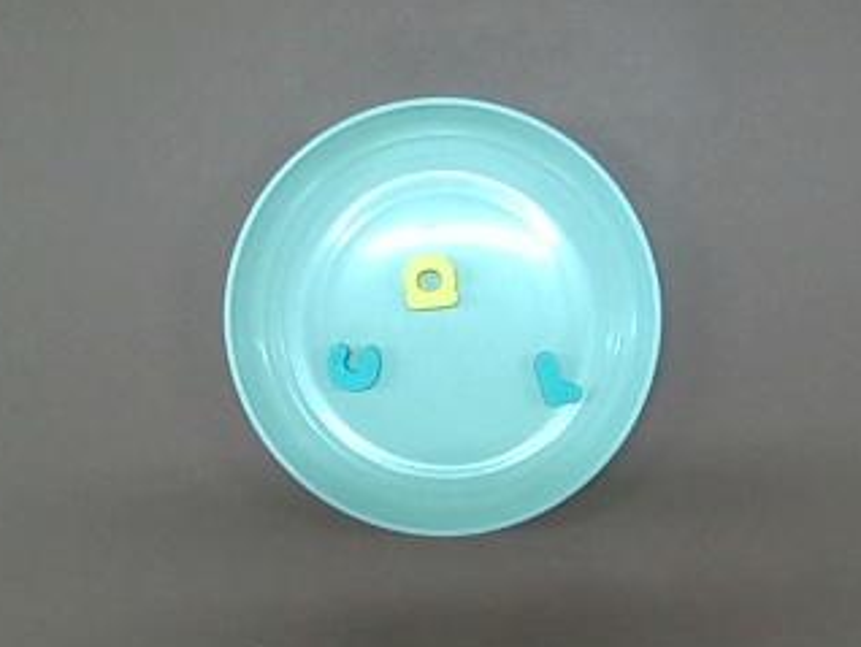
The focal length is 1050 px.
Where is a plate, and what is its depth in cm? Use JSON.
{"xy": [445, 282], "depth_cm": 49.1}
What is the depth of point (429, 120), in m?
0.475
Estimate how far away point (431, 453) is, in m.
0.498
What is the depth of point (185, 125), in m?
0.494
